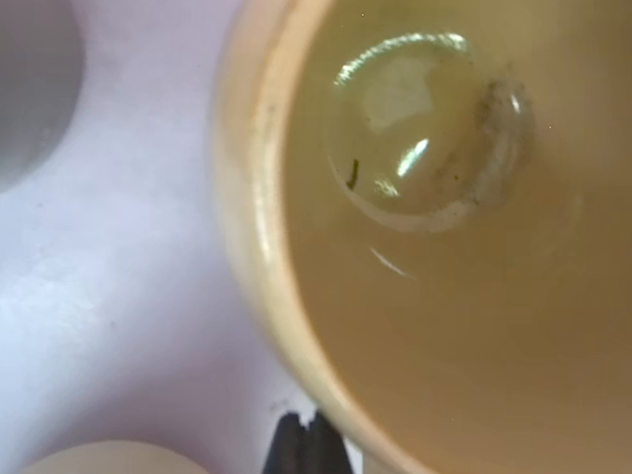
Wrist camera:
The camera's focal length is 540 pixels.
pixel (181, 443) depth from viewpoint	168 mm.
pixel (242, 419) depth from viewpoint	168 mm.
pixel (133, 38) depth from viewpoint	140 mm.
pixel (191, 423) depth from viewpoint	167 mm.
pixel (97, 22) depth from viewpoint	138 mm.
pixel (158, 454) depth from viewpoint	156 mm.
